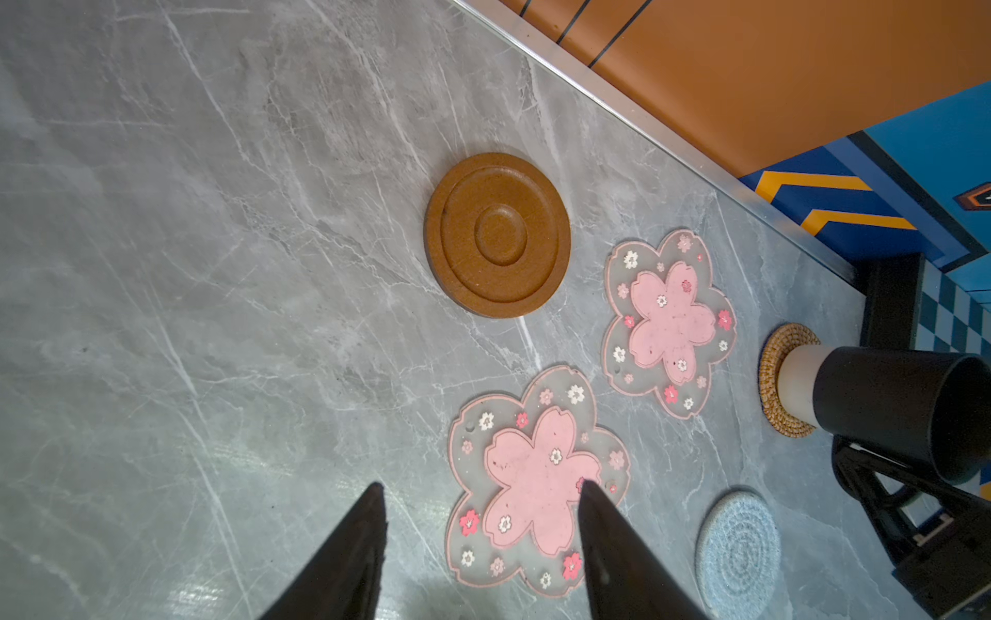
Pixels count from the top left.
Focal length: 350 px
How far is the pink flower-shaped coaster at (530, 466) from where the picture was taken, in millimetres? Answer in a sentence. Answer: The scene depth at the pink flower-shaped coaster at (530, 466) is 253 mm.
How far is the tan round rattan coaster at (770, 374) from where the picture was taken, in millimetres? Answer in a sentence. Answer: The scene depth at the tan round rattan coaster at (770, 374) is 338 mm.
How far left/right must the TCP travel to sit in line with the pink flower-shaped coaster at (530, 466), in millimetres? Answer in a sentence. Answer: Laterally, the pink flower-shaped coaster at (530, 466) lies away from the gripper tips by 37 mm to the right.
Tell me the sideways distance I'd have to cover to line up with the tan round rattan coaster at (770, 374). Answer in millimetres. Answer in a sentence. Answer: The off-center distance of the tan round rattan coaster at (770, 374) from the gripper centerline is 283 mm to the right.
